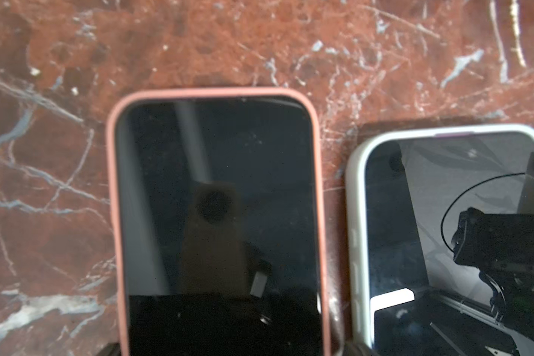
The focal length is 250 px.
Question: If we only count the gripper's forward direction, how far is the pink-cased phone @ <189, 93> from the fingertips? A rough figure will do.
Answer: ~0.04 m

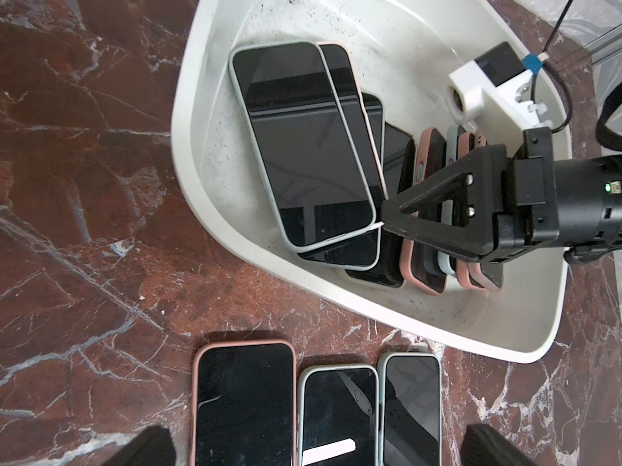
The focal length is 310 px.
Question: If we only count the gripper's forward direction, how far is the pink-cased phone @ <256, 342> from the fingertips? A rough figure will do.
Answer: ~0.11 m

